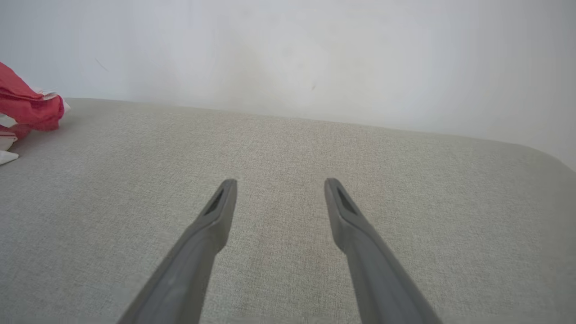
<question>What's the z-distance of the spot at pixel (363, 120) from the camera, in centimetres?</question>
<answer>The camera is 49.6 cm from the spot at pixel (363, 120).</answer>
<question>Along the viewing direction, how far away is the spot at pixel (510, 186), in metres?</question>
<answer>Estimated at 0.253 m.</answer>
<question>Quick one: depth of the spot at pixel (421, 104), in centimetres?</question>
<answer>Looks like 44.6 cm.</answer>
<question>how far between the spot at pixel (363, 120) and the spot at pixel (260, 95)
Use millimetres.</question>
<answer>Looks like 243 mm.</answer>
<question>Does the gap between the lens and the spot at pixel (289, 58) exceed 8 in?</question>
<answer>Yes.</answer>
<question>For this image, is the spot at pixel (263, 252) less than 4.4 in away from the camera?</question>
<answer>No.</answer>
